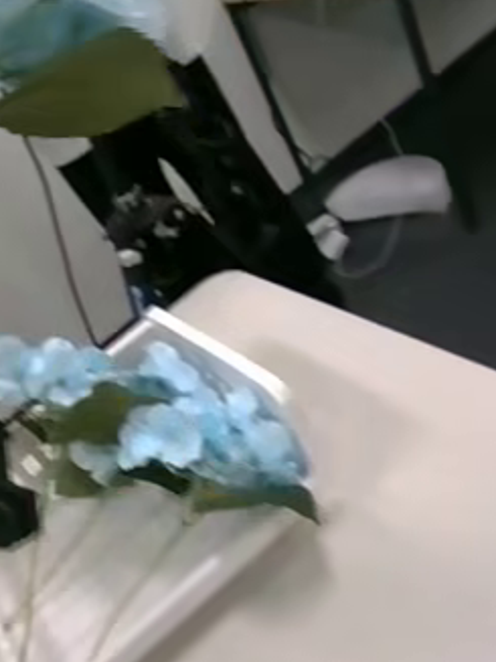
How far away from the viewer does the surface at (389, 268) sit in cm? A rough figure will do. 229 cm
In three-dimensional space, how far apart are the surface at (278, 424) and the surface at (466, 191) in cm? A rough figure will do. 180 cm
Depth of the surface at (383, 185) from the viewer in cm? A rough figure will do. 248 cm
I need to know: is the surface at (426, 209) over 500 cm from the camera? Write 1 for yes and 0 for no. 0
